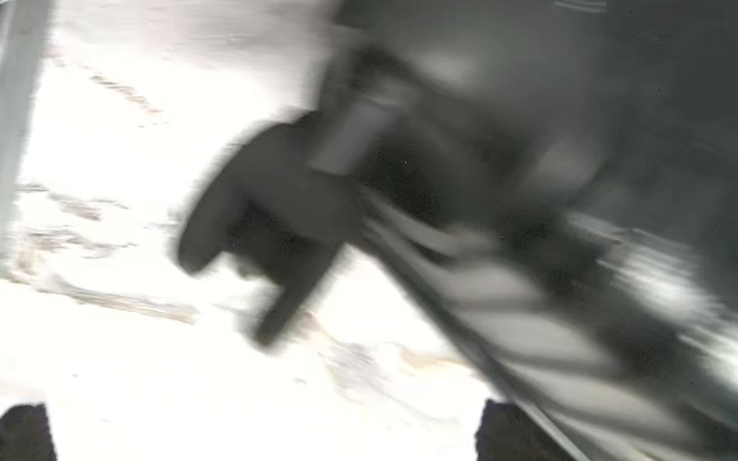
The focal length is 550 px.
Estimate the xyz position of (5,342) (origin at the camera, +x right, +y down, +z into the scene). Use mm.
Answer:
(-223, 65, 317)

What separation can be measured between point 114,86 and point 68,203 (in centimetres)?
7.9

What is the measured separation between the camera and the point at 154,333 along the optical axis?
0.326 metres

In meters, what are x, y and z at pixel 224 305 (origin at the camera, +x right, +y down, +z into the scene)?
(-0.089, 0.041, 0.331)

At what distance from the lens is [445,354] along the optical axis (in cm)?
33.8

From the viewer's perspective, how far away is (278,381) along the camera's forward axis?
32.8 centimetres

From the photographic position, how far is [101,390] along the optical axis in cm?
31.9

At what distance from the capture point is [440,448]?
0.333 m

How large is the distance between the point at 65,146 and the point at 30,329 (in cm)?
11.0

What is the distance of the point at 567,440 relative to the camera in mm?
174

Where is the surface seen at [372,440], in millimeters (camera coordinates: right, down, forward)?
(-2, 106, 330)

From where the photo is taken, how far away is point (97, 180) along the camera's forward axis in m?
0.332

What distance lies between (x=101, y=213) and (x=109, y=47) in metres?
0.108

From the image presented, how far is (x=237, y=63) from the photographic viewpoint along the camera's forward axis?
34.8 cm

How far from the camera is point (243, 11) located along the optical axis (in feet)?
1.155
